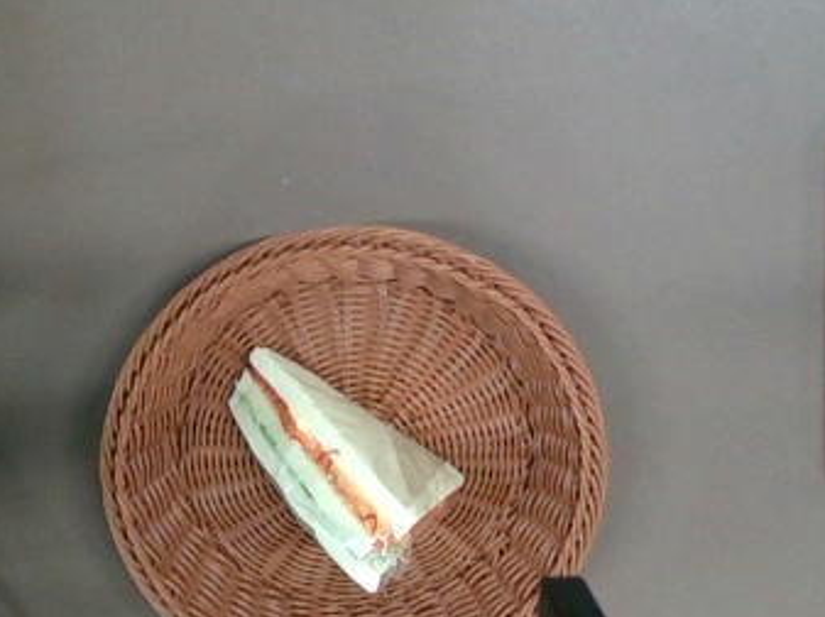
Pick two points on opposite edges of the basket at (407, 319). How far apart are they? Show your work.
Physical size ≈ 29.0 cm
Edge pixels: (101, 461), (605, 461)
Size in pixels = 605 - 101 = 504 px
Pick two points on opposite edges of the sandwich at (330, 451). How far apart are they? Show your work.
Physical size ≈ 6.6 cm
Edge pixels: (289, 504), (363, 409)
Size in pixels = √((363 - 289)² + (504 - 409)²) = 120 px
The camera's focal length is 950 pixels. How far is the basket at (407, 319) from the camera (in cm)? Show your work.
Depth = focal length × physical size / size in pixels = 950 × 29.0 / 504 = 54.7 cm
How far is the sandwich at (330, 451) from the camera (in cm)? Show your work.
Depth = focal length × physical size / size in pixels = 950 × 6.6 / 120 = 52.2 cm
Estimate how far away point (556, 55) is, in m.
0.554
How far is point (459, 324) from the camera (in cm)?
57.2
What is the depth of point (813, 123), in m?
0.567
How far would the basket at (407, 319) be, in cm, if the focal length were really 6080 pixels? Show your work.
Depth = focal length × physical size / size in pixels = 6080 × 29.0 / 504 = 349.8 cm
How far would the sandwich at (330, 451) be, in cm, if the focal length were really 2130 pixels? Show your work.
Depth = focal length × physical size / size in pixels = 2130 × 6.6 / 120 = 117.2 cm
